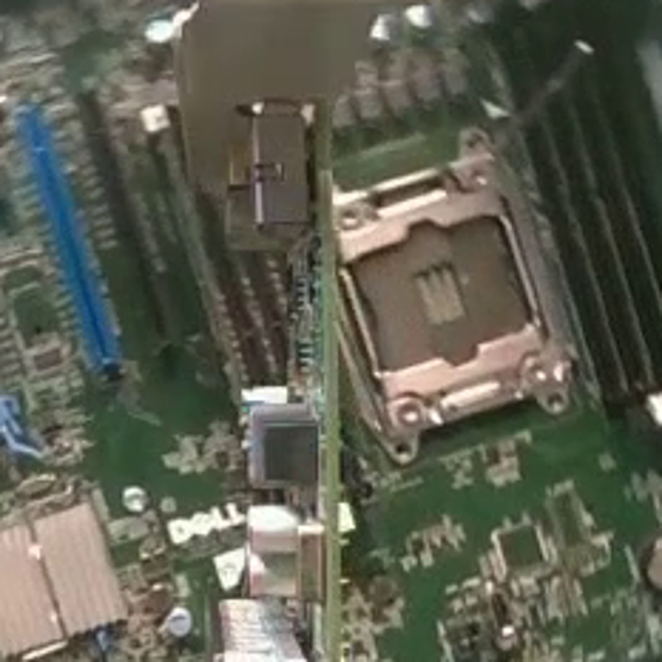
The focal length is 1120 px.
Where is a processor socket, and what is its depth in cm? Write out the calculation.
Pixel: (461, 336)
Endpoints: (411, 177), (480, 412)
Span in the image = √((480 − 411)² + (412 − 177)²) = 245 px
Physical span ≈ 8.4 cm
Depth = focal length × physical span / span in the image = 1120 × 8.4 / 245 = 38.4 cm
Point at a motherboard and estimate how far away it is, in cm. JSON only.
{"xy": [32, 345], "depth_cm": 38.2}
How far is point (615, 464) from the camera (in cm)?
39.0
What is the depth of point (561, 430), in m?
0.39
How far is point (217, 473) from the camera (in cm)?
38.5
